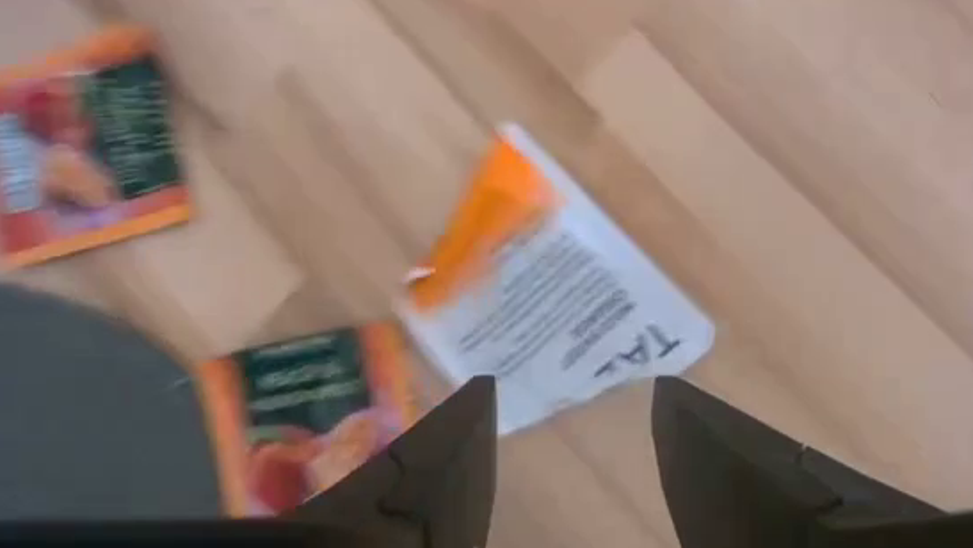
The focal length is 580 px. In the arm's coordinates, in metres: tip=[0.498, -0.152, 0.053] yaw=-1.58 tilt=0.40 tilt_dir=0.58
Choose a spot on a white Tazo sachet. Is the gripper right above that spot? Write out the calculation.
White Tazo sachet: pixel (539, 306)
Going straight down, the gripper lands at: (605, 363)
Offset right in the picture ≈ -0.017 m
Offset up in the picture ≈ 0.016 m
Picture right, in the arm's axes = (cos(yaw), sin(yaw)) = (cos(-1.58), sin(-1.58)) = (-0.009, -1.000)
Picture up, in the arm's axes = (-sin(yaw), cos(yaw)) = (1.000, -0.009)
Move = offset right × picture right + offset up × picture up = -0.017 × (-0.009, -1.000) + 0.016 × (1.000, -0.009) = (0.016, 0.017) m
Goal = tip + move = (0.498, -0.152) + (0.016, 0.017) = (0.514, -0.135) m
Distance to move = √(0.016² + 0.017²) = 0.023 m
Lined up (within 0.02 m)? 0.023 ≥ 0.02, so no
